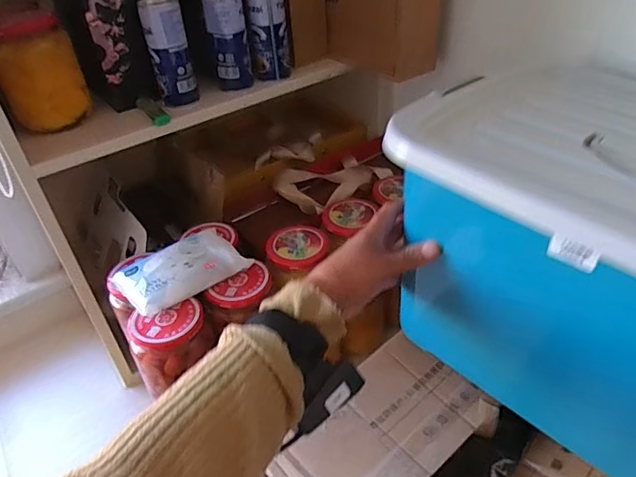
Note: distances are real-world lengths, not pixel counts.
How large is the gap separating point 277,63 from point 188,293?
0.357m

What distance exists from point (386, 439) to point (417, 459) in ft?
0.118

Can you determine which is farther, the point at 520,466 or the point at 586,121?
the point at 520,466

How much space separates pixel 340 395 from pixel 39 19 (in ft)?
1.811

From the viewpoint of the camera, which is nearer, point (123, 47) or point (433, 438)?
point (433, 438)

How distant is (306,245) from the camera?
2.106 ft

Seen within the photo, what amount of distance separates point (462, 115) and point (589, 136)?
0.109 m

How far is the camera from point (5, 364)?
2.869 feet

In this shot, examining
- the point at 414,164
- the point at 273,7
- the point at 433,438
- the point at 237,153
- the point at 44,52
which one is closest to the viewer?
the point at 414,164

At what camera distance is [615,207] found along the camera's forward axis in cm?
35.1

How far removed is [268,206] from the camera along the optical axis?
0.835 metres

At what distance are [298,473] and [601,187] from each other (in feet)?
1.202

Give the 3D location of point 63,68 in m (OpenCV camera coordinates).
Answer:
(-0.317, -0.212, 0.604)

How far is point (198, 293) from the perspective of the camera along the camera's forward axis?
576 mm

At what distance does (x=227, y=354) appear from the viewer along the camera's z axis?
1.137 feet

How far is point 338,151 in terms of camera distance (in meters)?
0.866

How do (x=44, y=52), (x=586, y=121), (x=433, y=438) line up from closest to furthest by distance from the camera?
1. (x=586, y=121)
2. (x=433, y=438)
3. (x=44, y=52)

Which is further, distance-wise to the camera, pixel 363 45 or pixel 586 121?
pixel 363 45

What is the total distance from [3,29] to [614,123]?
0.654m

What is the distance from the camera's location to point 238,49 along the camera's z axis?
66.6 centimetres

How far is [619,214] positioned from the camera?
1.139 feet

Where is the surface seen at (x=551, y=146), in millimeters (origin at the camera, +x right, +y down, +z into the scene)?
(196, -78, 410)

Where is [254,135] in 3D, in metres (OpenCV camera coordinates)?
(-0.129, -0.209, 0.982)
